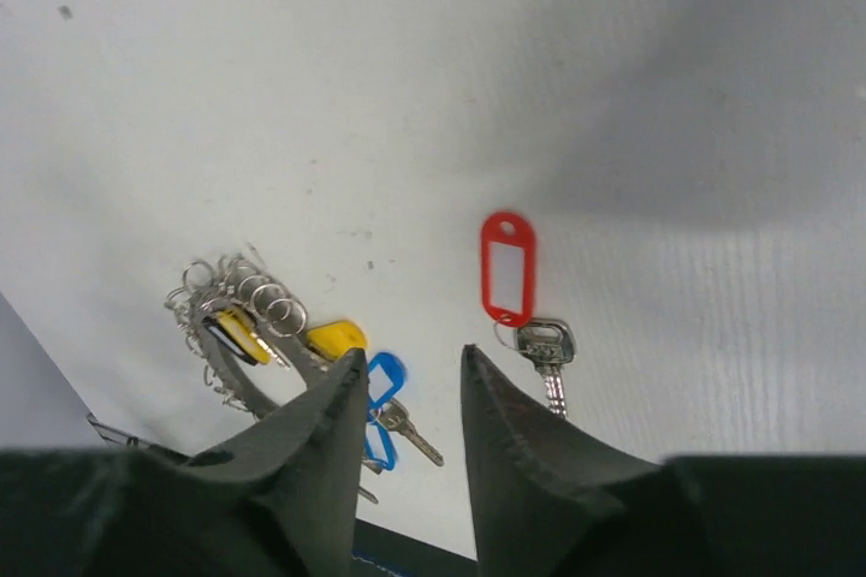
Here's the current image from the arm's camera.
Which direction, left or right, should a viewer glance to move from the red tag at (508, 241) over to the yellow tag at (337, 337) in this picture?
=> Left
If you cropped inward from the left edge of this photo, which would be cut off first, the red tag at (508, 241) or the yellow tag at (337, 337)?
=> The yellow tag
